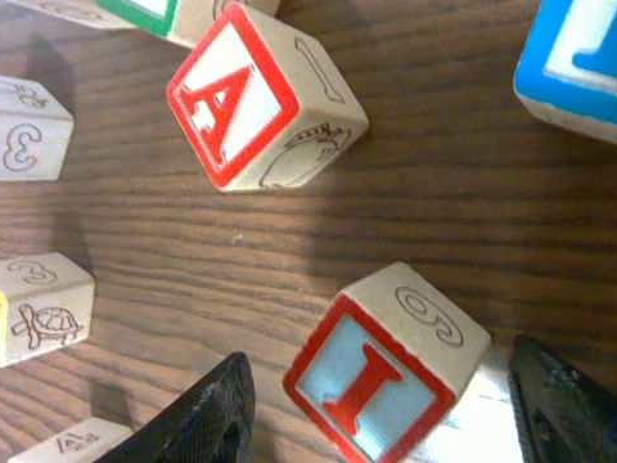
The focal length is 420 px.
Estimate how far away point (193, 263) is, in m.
0.14
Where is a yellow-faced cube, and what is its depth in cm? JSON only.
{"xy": [30, 293], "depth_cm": 15.0}
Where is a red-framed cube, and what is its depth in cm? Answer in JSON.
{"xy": [269, 113], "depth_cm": 8.3}
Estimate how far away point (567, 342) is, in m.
0.09
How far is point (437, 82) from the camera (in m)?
0.10
